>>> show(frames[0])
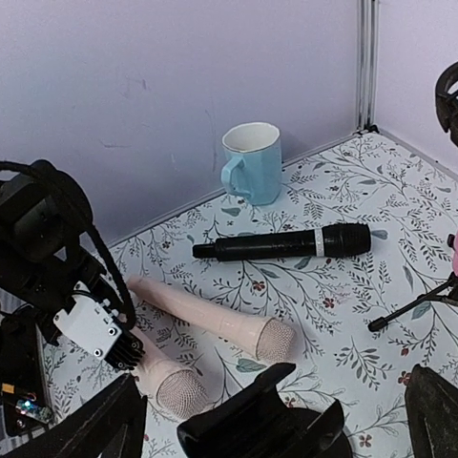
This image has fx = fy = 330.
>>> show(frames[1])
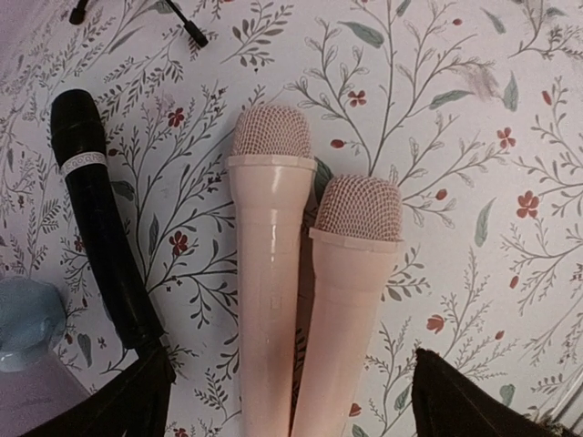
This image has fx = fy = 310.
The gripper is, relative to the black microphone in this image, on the right.
